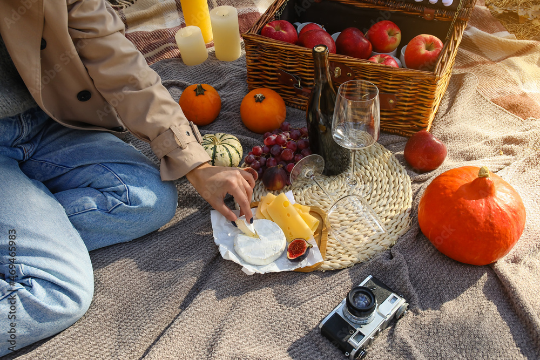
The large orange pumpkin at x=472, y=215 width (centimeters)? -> approx. 19.9 centimeters
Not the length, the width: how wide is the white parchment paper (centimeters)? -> approx. 22.2 centimeters
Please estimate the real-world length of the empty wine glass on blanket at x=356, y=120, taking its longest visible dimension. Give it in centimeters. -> approx. 21.0 centimeters
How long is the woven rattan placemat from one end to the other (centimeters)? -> approx. 35.0 centimeters
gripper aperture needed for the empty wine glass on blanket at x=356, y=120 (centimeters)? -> approx. 9.2 centimeters
